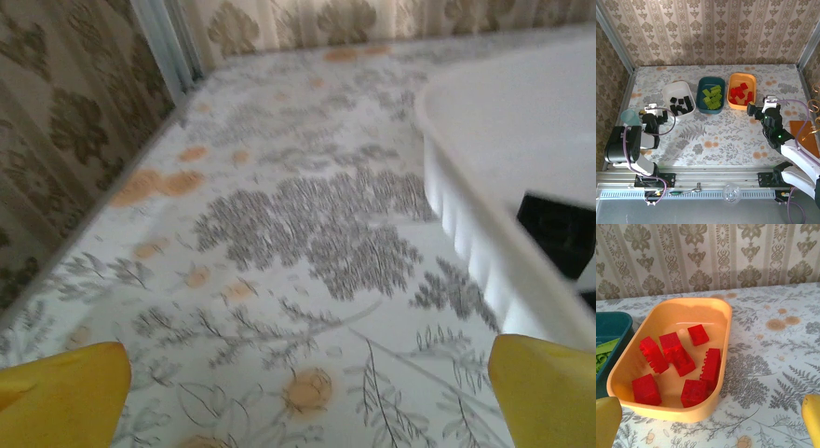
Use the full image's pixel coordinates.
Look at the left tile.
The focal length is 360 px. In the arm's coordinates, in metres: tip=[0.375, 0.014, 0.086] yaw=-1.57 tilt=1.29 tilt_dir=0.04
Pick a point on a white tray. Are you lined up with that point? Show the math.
White tray: pixel (475, 243)
Where the gripper would land, going straight down: (333, 443)
Error right in the picture ≈ 0.062 m
Error up in the picture ≈ 0.052 m
Picture right, in the arm's axes = (cos(yaw), sin(yaw)) = (cos(-1.57), sin(-1.57)) = (0.001, -1.000)
Picture up, in the arm's axes = (-sin(yaw), cos(yaw)) = (1.000, 0.001)
Move = error right * picture right + error up * picture up = 0.062 * (0.001, -1.000) + 0.052 * (1.000, 0.001) = (0.052, -0.062) m
Goal = tip + move = (0.375, 0.014) + (0.052, -0.062) = (0.427, -0.048) m
Length of the move = sqrt(0.052^2 + (-0.062)^2) = 0.081 m
Lined up (within 0.02 m)? 0.081 >= 0.02, so no
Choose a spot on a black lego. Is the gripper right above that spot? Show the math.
Black lego: pixel (558, 229)
Where the gripper would land, going straight down: (333, 443)
Error right in the picture ≈ 0.109 m
Error up in the picture ≈ 0.072 m
Picture right, in the arm's axes = (cos(yaw), sin(yaw)) = (cos(-1.57), sin(-1.57)) = (0.001, -1.000)
Picture up, in the arm's axes = (-sin(yaw), cos(yaw)) = (1.000, 0.001)
Move = error right * picture right + error up * picture up = 0.109 * (0.001, -1.000) + 0.072 * (1.000, 0.001) = (0.072, -0.109) m
Goal = tip + move = (0.375, 0.014) + (0.072, -0.109) = (0.447, -0.095) m
Length of the move = sqrt(0.072^2 + (-0.109)^2) = 0.131 m
Lined up (within 0.02 m)? 0.131 >= 0.02, so no
